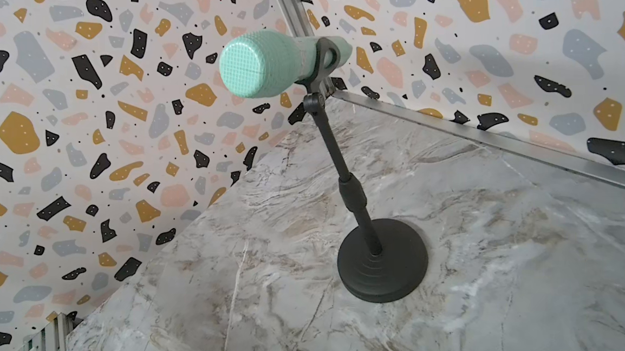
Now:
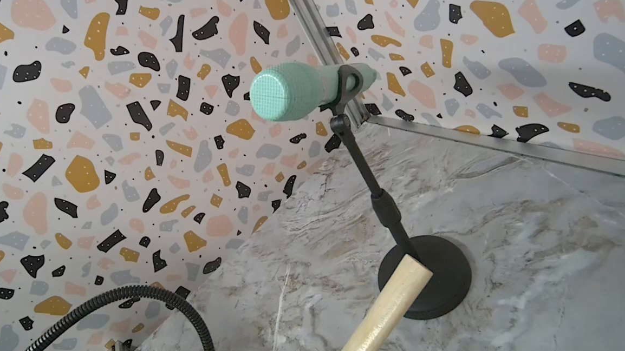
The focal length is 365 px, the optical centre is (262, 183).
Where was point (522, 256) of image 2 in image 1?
[477, 244]
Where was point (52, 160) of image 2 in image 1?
out of view
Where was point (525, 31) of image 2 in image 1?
[500, 18]
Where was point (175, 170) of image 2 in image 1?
[127, 134]
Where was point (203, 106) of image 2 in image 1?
[160, 66]
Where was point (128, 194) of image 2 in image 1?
[73, 158]
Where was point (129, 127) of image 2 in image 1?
[75, 83]
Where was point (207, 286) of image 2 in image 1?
[160, 259]
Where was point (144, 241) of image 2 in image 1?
[92, 209]
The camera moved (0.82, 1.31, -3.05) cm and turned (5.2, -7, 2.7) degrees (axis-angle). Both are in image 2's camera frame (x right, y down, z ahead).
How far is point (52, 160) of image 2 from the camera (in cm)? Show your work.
In image 1: out of view, so can't triangulate
Estimated depth ≈ 66.6 cm
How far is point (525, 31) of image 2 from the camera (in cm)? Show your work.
In image 1: (500, 18)
Lens distortion: small, but non-square pixels can throw off triangulation
Estimated depth ≈ 45.6 cm
